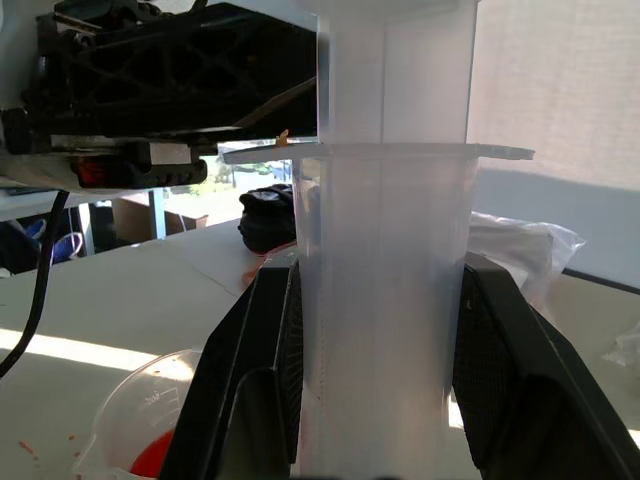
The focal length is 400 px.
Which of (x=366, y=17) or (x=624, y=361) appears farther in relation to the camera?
(x=624, y=361)

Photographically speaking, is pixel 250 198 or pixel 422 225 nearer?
pixel 422 225

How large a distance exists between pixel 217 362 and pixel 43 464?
33.7 centimetres

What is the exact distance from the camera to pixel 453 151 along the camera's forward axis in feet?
0.238

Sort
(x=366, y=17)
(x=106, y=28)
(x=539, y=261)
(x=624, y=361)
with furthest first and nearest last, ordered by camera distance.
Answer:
1. (x=539, y=261)
2. (x=624, y=361)
3. (x=106, y=28)
4. (x=366, y=17)

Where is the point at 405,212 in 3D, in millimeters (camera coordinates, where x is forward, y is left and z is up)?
(74, -17, 5)

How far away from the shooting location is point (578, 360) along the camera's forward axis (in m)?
0.060

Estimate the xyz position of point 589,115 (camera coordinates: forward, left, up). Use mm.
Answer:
(644, -448, 204)

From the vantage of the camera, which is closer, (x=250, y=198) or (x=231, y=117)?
(x=231, y=117)

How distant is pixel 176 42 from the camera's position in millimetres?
83

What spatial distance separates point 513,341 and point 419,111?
0.042 meters

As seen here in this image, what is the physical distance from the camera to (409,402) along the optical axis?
0.281 ft

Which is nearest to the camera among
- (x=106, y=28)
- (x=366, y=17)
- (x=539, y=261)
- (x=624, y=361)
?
(x=366, y=17)

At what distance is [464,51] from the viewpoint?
7.0 centimetres

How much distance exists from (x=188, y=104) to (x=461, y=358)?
0.078 meters

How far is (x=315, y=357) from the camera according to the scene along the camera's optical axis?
8.6 centimetres

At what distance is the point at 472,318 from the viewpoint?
7.4 cm

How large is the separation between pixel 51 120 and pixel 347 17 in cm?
7.7

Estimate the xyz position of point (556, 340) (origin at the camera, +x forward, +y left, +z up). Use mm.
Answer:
(62, -38, -16)

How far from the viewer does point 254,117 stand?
0.082 meters

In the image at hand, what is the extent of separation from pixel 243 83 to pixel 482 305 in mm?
62

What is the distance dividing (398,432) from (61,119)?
0.361ft

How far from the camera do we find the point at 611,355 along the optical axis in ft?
1.320
